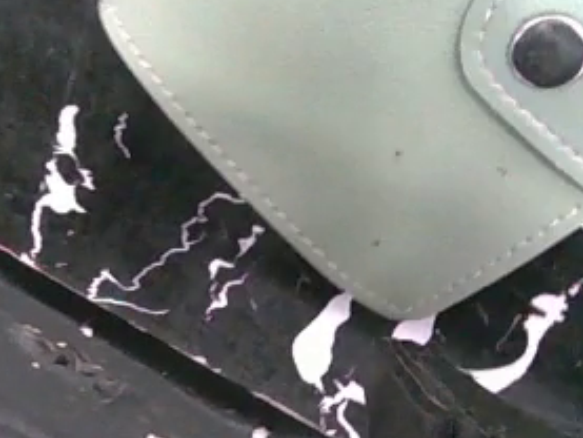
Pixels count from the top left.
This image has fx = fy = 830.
The depth of point <167, 184> is 0.165 m.
The depth of point <571, 266> is 0.147 m.
The depth of point <72, 114> is 0.164 m.
The depth of point <253, 175> is 0.137 m.
The depth of point <93, 388> is 0.205 m.
The depth of point <331, 211> is 0.137 m.
The distance between the lens and point <78, 102> is 0.163 m.
